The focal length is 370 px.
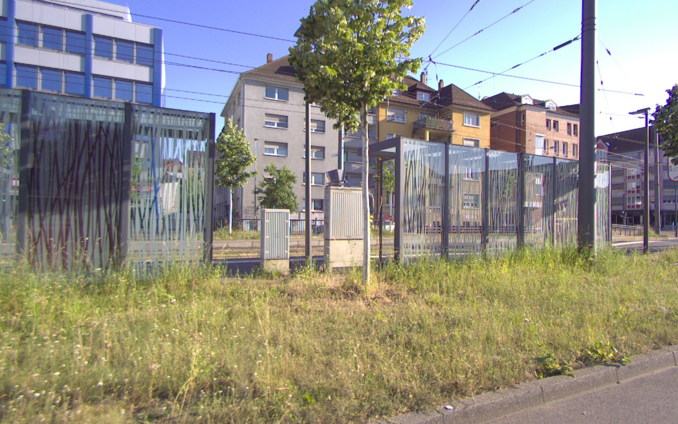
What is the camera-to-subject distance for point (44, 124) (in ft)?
17.3

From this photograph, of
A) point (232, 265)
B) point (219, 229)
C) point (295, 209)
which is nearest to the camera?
point (232, 265)

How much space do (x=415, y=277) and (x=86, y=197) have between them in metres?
5.47

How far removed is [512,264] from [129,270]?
7125 millimetres

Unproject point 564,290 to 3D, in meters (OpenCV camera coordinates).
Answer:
(3.65, 1.22, 5.93)

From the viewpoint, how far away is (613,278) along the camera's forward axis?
688cm

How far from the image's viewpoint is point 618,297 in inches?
224

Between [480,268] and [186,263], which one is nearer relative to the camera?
[186,263]

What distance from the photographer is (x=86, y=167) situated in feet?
18.1

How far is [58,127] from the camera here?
210 inches

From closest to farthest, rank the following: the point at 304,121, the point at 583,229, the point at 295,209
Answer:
1. the point at 304,121
2. the point at 583,229
3. the point at 295,209

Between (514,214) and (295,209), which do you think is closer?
(514,214)

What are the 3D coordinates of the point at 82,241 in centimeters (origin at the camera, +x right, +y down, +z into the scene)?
(-376, 41, 548)

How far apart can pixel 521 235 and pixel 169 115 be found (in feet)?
26.7

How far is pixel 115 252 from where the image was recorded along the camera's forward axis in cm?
555

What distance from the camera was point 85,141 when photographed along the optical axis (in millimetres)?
5505

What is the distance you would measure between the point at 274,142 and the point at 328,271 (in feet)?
109

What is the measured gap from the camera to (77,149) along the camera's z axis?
17.9ft

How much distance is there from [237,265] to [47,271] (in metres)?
3.15

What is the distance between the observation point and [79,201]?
217 inches

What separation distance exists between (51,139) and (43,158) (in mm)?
284

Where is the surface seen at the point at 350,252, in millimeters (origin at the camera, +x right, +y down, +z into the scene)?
(227, 759, 7196)

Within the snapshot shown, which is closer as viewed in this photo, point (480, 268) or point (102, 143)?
point (102, 143)
